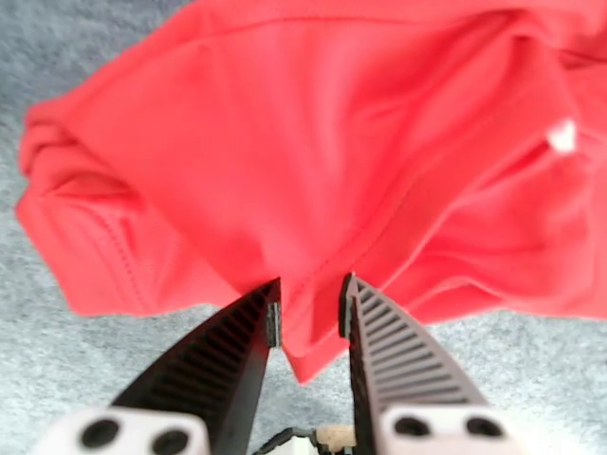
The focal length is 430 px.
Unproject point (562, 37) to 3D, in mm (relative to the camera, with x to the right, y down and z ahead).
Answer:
(77, -56, 126)

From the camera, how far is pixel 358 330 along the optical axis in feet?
0.336

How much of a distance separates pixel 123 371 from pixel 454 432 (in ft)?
0.647

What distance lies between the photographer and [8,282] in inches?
7.28

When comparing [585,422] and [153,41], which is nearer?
[153,41]

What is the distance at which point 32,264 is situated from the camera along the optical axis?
0.179 metres

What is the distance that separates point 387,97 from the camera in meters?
0.136

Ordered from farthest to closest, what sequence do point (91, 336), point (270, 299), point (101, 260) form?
point (91, 336)
point (101, 260)
point (270, 299)

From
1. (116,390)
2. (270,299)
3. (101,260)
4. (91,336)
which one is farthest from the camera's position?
(116,390)

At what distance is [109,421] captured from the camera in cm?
7.3

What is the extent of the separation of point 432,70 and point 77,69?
10.8cm

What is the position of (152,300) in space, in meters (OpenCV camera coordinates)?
(-0.055, 0.027, 0.157)

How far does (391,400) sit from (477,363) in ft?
0.543

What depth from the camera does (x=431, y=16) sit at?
0.121 meters

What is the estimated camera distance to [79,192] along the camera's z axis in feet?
0.425

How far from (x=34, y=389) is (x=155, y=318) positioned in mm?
96

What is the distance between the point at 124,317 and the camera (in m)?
0.199

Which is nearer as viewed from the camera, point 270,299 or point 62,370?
point 270,299

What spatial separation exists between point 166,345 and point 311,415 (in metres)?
0.098

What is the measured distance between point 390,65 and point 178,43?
0.205 ft

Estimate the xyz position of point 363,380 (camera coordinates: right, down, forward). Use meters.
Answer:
(0.012, 0.031, 0.086)

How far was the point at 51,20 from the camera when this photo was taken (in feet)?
0.398
